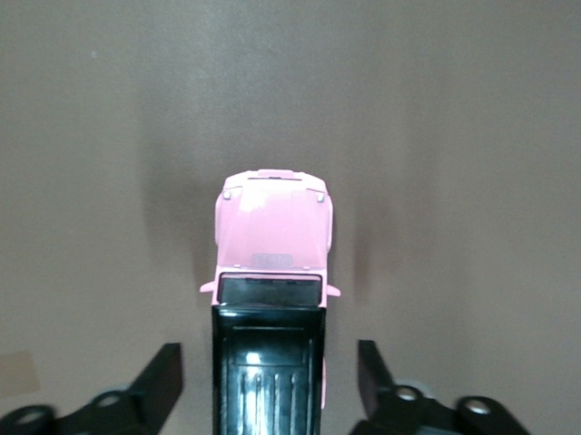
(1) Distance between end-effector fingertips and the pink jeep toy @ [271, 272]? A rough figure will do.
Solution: About 5 cm.
